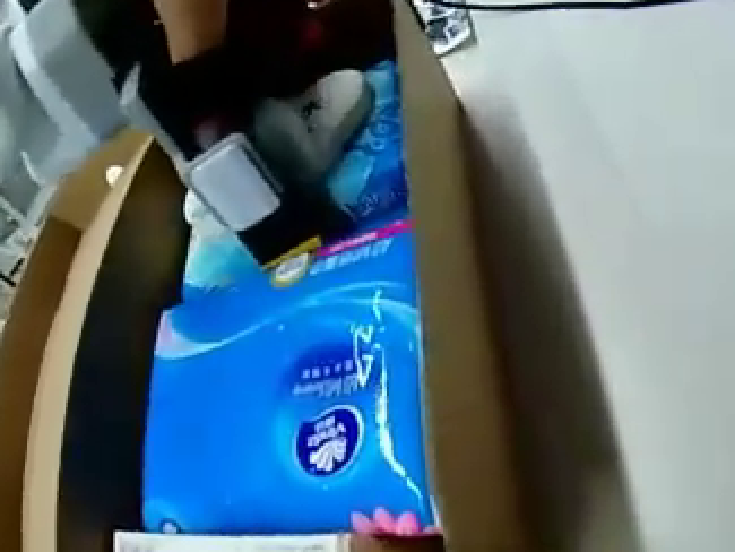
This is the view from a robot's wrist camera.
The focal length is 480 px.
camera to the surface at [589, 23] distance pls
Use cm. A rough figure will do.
~26 cm.
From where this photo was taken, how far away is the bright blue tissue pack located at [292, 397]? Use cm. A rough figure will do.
~13 cm.
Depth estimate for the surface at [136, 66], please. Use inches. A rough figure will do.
~5 in.
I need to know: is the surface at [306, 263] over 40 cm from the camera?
No.
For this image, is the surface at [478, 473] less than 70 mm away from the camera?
No.
